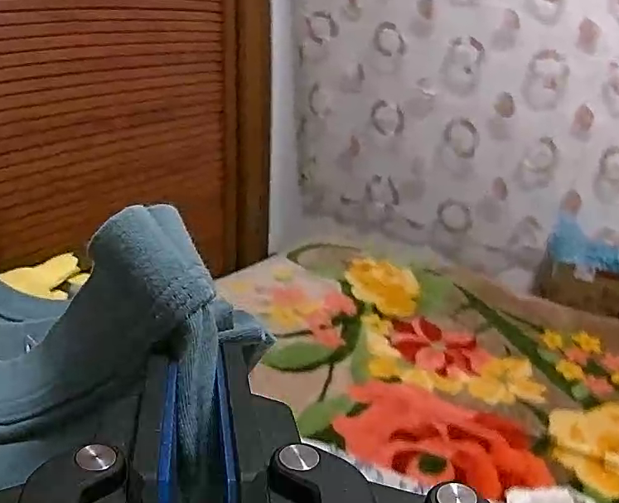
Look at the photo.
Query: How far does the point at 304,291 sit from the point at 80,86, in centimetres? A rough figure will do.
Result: approx 71 cm
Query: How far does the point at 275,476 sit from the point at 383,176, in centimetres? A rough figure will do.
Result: approx 227 cm
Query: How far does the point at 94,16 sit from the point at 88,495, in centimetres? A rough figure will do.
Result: approx 107 cm
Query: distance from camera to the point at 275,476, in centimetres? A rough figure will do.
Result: Approximately 8 cm.
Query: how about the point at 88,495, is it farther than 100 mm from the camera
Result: No
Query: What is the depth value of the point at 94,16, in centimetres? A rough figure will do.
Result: It's roughly 92 cm from the lens.
